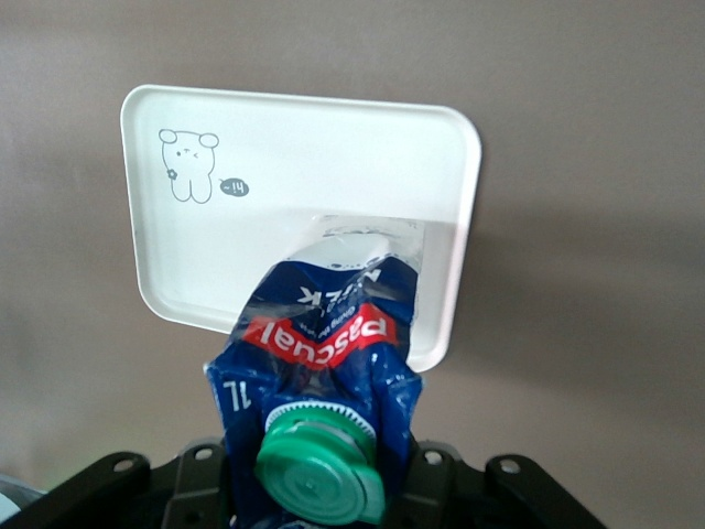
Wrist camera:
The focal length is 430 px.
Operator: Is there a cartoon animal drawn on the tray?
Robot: Yes, a simple cartoon animal is drawn on it.
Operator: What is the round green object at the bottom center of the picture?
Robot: It is a green screw cap.
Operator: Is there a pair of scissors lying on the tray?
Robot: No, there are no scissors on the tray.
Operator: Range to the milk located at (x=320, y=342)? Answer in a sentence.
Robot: That's 135 mm.
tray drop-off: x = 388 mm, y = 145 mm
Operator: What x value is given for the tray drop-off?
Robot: 388 mm
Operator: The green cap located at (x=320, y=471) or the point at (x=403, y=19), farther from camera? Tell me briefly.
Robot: Probably the point at (x=403, y=19).
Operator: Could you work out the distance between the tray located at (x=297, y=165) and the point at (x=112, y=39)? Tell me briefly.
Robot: approx 197 mm
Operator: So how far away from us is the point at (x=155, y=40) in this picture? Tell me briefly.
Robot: Approximately 353 mm.
